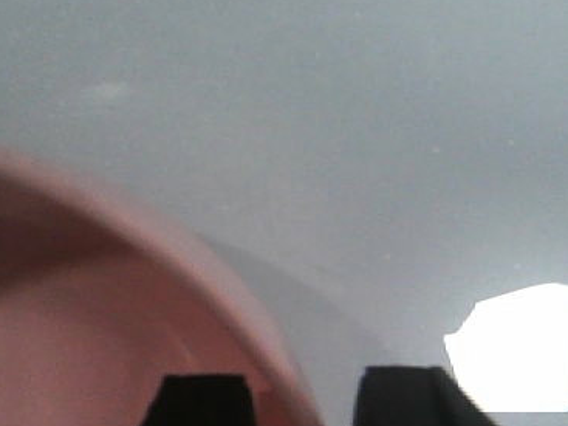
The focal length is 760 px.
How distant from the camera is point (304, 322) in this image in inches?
6.54

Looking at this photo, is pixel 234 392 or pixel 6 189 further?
pixel 6 189

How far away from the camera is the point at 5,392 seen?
6.39 inches

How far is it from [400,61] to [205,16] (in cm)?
4.1

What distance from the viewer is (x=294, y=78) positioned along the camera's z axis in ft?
0.517

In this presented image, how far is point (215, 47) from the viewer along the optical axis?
6.22 inches

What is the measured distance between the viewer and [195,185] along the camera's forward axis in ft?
0.533

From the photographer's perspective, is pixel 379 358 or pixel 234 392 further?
pixel 379 358

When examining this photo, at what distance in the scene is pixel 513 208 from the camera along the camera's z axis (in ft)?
0.524

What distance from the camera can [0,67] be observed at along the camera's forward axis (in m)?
0.162

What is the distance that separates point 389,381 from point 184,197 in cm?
7.3

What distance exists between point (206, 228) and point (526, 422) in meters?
0.082

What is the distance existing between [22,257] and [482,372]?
101 millimetres

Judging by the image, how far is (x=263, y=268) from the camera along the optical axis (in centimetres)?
16.5

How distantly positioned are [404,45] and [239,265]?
58mm

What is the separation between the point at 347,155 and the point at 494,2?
0.042 metres

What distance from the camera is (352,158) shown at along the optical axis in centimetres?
16.0

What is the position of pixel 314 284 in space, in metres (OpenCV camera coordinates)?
(0.007, 0.015, 0.165)

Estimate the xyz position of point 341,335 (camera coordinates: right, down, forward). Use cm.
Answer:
(1.3, 2.7, 16.6)

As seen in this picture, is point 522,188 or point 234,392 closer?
point 234,392

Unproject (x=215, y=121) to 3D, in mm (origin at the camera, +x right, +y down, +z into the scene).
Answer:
(-14, -19, 160)
